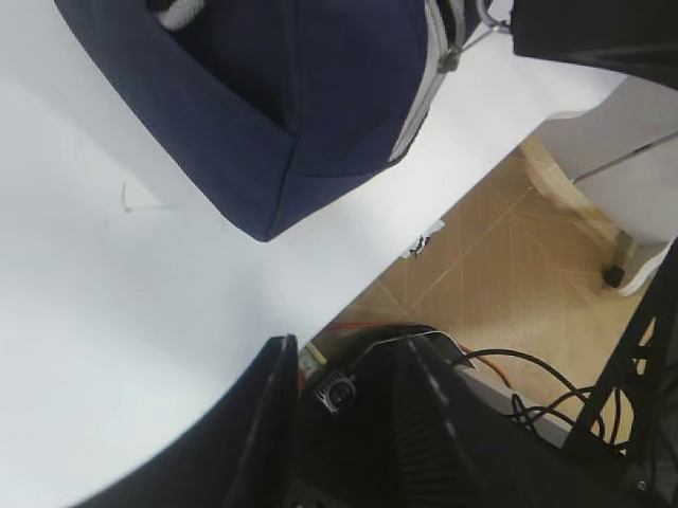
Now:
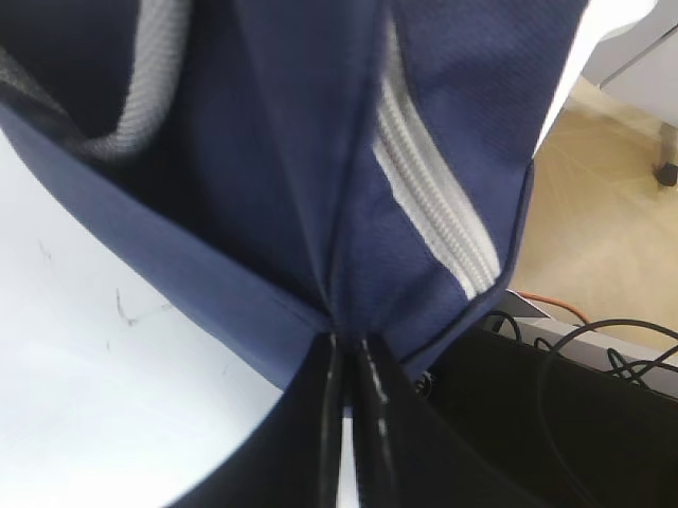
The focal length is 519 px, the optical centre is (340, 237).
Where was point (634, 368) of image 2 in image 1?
[529, 414]
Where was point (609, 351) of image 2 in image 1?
[513, 397]
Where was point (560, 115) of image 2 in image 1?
[533, 194]
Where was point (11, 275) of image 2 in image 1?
[46, 147]
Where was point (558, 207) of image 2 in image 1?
[511, 278]
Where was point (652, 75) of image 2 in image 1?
[619, 184]
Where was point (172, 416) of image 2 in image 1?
[138, 290]
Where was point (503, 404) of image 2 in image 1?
hidden
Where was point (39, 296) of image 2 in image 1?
[63, 169]
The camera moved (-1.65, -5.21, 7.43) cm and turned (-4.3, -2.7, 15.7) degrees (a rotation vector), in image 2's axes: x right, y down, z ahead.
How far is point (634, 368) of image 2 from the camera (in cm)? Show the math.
In image 1: (529, 414)
Lens distortion: small
Without the rotation = (529, 414) rotated by (4.3, 2.7, -15.7) degrees = (589, 315)
Parallax in y = 315 − 368 = -53 px
Pixels from centre = 315 − 237 = 78 px
Depth = (focal length × move down − pixels from centre × move ahead) / parallax = (519 × (-5.21) − 78 × 7.43) / (-53) = (-2703.99 − 579.54) / (-53) = -3283.53 / (-53) = 62.0 cm
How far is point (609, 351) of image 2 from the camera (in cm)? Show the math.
In image 1: (513, 397)
Lens distortion: small
Without the rotation = (513, 397) rotated by (4.3, 2.7, -15.7) degrees = (569, 303)
Parallax in y = 303 − 351 = -48 px
Pixels from centre = 303 − 237 = 66 px
Depth = (focal length × move down − pixels from centre × move ahead) / parallax = (519 × (-5.21) − 66 × 7.43) / (-48) = (-2703.99 − 490.38) / (-48) = -3194.37 / (-48) = 66.5 cm
